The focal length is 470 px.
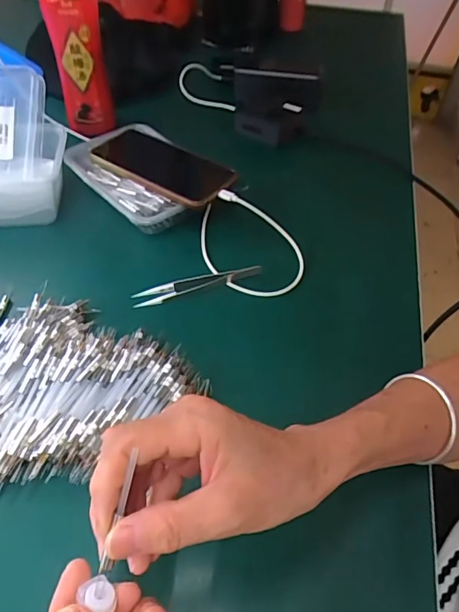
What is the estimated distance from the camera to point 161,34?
2.771 feet

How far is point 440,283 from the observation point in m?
1.65

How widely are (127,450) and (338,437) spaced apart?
4.82 inches

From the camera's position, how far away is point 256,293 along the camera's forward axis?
46.2 centimetres

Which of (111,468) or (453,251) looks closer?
(111,468)

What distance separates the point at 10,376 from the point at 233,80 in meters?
0.58

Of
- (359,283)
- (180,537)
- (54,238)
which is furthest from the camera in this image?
(54,238)

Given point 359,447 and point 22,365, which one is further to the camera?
point 22,365

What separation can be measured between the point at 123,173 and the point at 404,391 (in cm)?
37.4

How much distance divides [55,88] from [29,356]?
55.3 cm

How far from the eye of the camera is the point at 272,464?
0.23m

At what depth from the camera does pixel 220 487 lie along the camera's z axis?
223 mm

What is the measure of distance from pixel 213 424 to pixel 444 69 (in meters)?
2.71

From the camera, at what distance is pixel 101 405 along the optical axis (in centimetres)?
34.9

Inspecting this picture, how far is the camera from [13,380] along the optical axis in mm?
361

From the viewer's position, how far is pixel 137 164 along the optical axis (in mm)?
679

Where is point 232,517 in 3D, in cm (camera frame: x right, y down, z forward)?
(0.2, 9.8, 21.7)

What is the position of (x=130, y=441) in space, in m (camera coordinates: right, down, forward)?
(-0.045, 0.062, 0.215)

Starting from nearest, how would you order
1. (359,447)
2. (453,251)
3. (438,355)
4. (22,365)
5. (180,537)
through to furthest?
(180,537)
(359,447)
(22,365)
(438,355)
(453,251)

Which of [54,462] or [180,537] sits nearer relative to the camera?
[180,537]

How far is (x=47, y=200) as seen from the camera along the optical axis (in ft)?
1.62

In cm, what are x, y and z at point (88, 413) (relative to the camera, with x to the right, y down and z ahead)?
(-10.3, 7.9, 34.3)

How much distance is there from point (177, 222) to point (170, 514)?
0.37 meters
